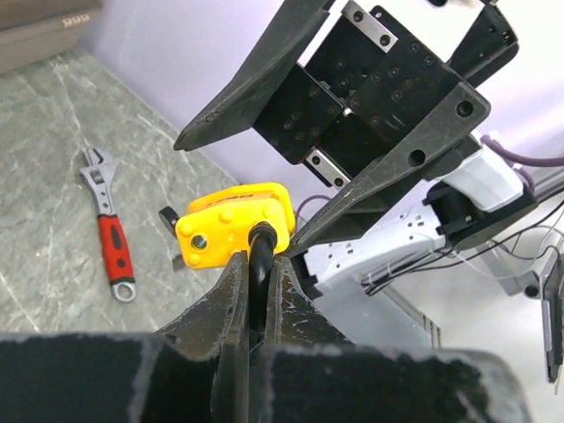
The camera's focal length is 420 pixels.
- Range to point 198,273? A rough figure will do.
- 673 millimetres.
- Which is closest to the camera between point 256,236 and point 160,105?
- Point 256,236.
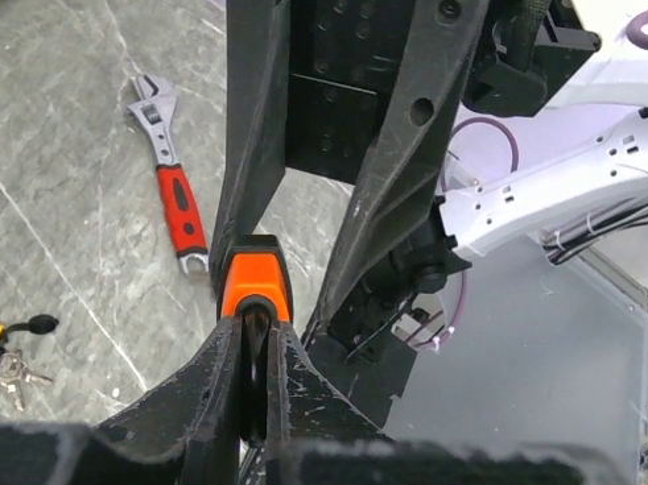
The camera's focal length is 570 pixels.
- Range to point 615,36? A rough figure will do.
- 348 millimetres.
- Which is closest to the camera between point 7,261 and point 87,77?
- Point 7,261.
